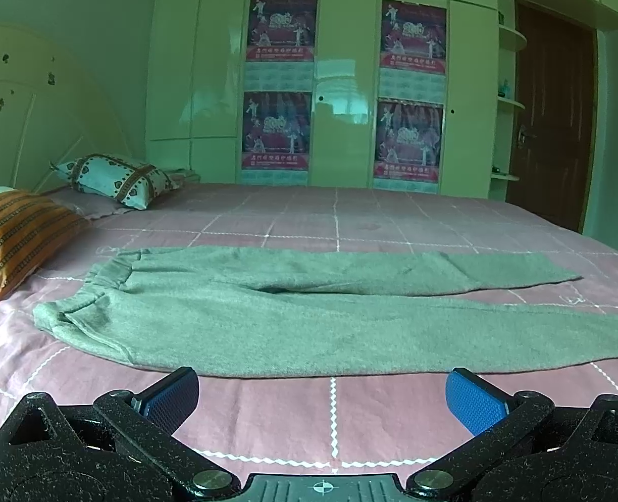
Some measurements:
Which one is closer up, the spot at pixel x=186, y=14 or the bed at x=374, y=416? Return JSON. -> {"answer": "bed at x=374, y=416"}
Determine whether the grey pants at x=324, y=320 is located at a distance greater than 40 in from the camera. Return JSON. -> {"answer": false}
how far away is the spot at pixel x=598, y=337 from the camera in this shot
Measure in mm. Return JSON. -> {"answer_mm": 401}
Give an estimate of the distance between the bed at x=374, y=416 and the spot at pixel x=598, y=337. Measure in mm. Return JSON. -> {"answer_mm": 359}
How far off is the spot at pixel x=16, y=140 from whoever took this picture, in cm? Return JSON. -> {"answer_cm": 97.9}
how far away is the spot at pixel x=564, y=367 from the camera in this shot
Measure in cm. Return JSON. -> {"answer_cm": 34.5}
